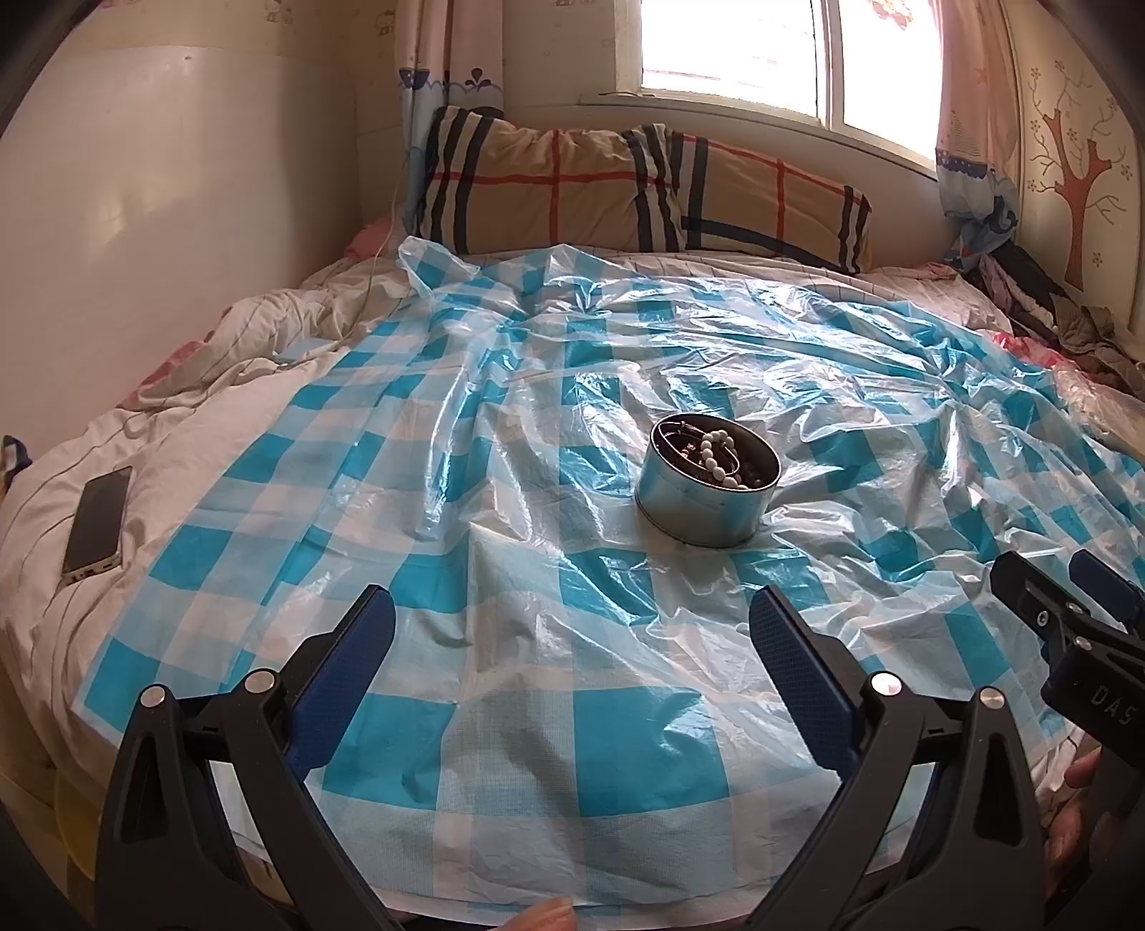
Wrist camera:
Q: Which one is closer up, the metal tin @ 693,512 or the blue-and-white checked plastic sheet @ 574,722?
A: The blue-and-white checked plastic sheet.
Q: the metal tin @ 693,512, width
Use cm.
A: 8.9 centimetres.
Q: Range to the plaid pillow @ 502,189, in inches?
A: 34.0 inches.
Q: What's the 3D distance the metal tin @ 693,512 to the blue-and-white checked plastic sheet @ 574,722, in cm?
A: 16.2 centimetres.
